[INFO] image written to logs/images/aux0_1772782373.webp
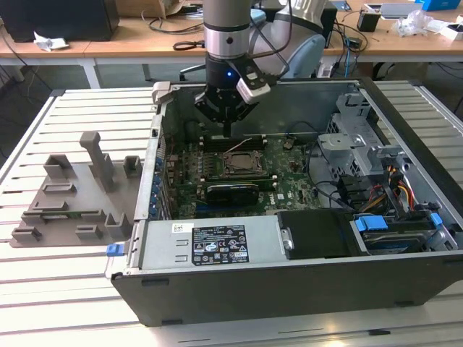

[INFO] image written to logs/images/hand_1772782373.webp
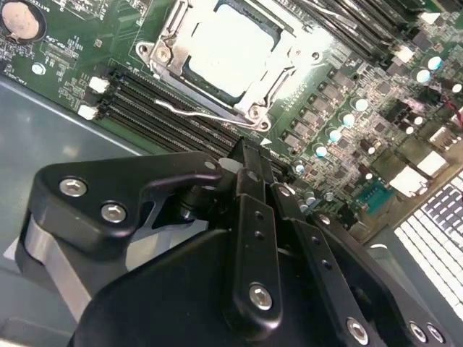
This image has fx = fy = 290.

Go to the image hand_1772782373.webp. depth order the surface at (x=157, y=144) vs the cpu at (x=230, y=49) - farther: the surface at (x=157, y=144)
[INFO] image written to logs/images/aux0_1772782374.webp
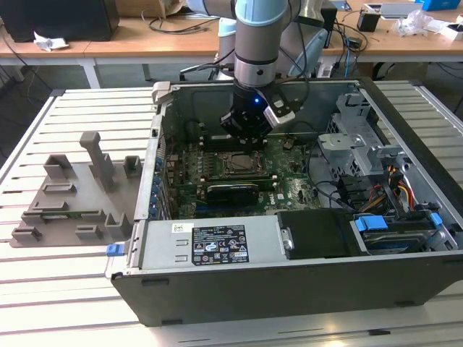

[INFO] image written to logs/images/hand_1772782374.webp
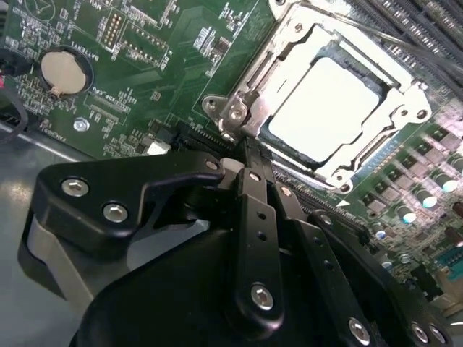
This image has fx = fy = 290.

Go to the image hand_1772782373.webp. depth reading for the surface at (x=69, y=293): 6.7 centimeters
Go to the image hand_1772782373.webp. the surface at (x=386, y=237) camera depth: 21.3 centimeters
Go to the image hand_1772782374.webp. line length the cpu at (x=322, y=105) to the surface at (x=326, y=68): 1.7 centimeters
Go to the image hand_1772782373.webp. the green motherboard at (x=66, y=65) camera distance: 18.5 centimeters
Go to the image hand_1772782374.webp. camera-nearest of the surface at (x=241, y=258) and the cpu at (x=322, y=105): the surface at (x=241, y=258)
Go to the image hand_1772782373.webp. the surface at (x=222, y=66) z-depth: 18.0 centimeters
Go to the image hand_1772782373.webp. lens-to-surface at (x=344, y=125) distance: 20.2 centimeters
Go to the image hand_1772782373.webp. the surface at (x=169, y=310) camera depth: 6.0 centimeters
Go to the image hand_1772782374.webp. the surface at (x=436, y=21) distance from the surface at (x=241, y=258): 13.5 centimeters
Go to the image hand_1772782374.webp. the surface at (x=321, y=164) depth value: 16.0 centimeters
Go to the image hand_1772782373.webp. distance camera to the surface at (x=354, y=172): 22.9 centimeters
